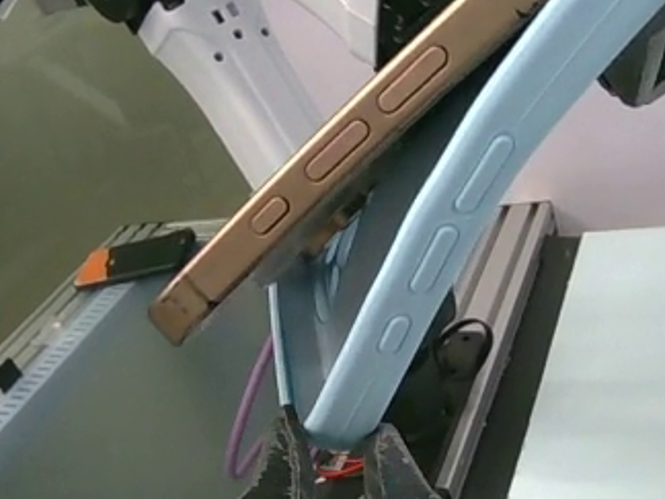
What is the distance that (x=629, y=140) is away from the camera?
73.9cm

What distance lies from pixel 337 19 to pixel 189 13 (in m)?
0.151

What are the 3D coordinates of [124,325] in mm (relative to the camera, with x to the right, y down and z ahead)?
(-227, 84, 881)

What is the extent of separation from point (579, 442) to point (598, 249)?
0.776 ft

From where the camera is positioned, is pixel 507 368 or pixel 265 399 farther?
pixel 265 399

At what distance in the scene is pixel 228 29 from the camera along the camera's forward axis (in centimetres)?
48.0

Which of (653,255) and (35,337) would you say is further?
(35,337)

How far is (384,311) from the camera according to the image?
0.128 m

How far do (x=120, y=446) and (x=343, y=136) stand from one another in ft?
2.045

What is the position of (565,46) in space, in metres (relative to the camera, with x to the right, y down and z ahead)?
(0.030, -0.026, 0.107)

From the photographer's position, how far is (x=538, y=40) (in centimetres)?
10.8

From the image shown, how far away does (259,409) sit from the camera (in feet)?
2.204

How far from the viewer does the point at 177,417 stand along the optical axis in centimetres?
70.3

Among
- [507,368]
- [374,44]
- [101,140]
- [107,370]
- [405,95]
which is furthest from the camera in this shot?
[101,140]

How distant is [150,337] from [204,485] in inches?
10.18

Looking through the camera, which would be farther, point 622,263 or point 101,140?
point 101,140

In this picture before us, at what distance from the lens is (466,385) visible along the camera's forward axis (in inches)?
23.70

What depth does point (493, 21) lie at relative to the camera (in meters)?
0.118

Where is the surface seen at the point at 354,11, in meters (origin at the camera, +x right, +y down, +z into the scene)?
(0.009, -0.095, 0.336)

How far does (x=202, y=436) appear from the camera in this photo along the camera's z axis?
66.8 centimetres

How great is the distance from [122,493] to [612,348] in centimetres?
40.4

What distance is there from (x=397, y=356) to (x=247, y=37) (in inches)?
15.30

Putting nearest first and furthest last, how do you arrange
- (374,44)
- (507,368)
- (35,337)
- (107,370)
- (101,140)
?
(374,44) → (507,368) → (107,370) → (35,337) → (101,140)
